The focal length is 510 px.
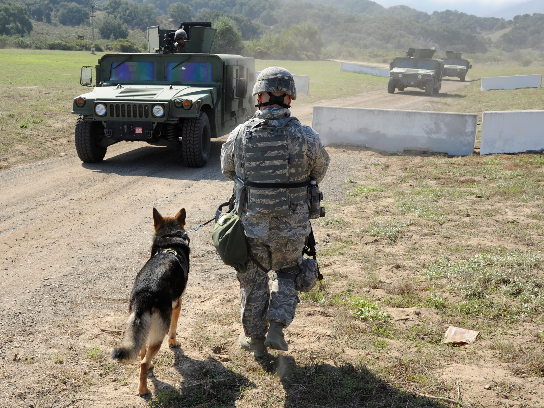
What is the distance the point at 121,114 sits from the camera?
7.85 m

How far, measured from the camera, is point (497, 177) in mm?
7604

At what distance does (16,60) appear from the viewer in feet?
89.7

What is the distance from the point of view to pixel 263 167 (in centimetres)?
287

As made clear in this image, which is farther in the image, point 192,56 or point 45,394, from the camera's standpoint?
point 192,56

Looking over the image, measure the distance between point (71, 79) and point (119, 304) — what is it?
1741cm

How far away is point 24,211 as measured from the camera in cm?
604

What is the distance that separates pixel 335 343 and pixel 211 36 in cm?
865

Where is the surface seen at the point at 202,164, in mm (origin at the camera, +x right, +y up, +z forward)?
(-1127, 644, 8392)

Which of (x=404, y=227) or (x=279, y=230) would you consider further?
(x=404, y=227)

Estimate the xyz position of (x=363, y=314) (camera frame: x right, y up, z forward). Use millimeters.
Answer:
(660, -799, 3706)

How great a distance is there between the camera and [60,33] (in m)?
78.5

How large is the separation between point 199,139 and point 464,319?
5462 mm

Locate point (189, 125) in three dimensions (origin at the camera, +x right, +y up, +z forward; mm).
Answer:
(-1291, 1230, 8051)

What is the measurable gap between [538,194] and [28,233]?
6.05 metres

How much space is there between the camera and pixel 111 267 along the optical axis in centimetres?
454

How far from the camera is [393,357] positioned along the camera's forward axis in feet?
10.3

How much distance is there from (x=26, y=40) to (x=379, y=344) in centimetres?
5494

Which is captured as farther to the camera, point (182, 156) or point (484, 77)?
point (484, 77)

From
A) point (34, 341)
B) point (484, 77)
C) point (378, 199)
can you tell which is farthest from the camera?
point (484, 77)

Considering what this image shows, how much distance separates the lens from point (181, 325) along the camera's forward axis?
364 centimetres

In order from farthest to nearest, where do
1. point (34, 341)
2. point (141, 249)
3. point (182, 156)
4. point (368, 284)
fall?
point (182, 156) > point (141, 249) > point (368, 284) > point (34, 341)

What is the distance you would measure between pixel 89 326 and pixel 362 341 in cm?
184
